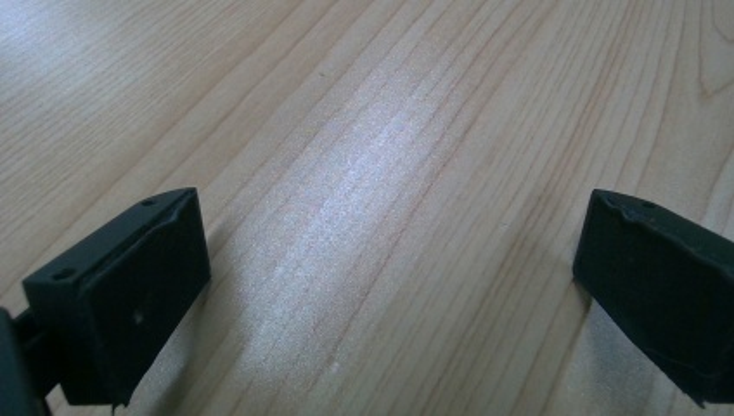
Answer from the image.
### How far back from the lens is the spot at [589, 167] in centimeters?
approx. 11.0 centimetres

### Give me the range from the camera to the bare wooden counter seen at [388, 174]. (Unit: centimeters)
approx. 10.8 centimetres

### Which is closer to the camera if you compare the spot at [26, 61] and the spot at [239, 335]?
the spot at [239, 335]

### What's the straight distance from the spot at [298, 378] over to the bare wooden counter seen at [388, 174] in centimeters?
approx. 5.8 centimetres

### How much distance separates the camera from the spot at [56, 253] in centimeters?
approx. 9.7 centimetres

### Hey, which is nearer the camera, the spot at [82, 70] or the spot at [298, 378]?
the spot at [298, 378]

### In three-dimensional space, how far apart are the spot at [589, 167] and the spot at [286, 396] in centimeters?
approx. 10.3 centimetres

### What depth does the camera see the spot at [286, 396] at in centimeters?
approx. 8.6 centimetres

